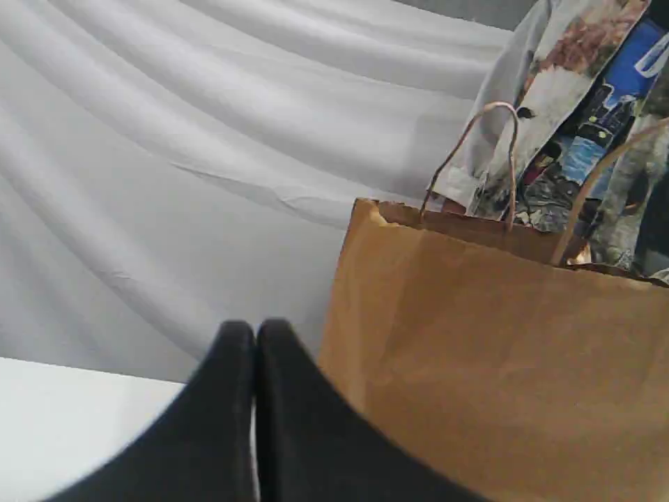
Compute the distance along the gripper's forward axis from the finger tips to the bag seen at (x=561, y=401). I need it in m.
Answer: Something like 0.153m.
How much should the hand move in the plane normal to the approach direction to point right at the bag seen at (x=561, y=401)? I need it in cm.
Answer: Move 15.2cm to the right and 12.2cm down.
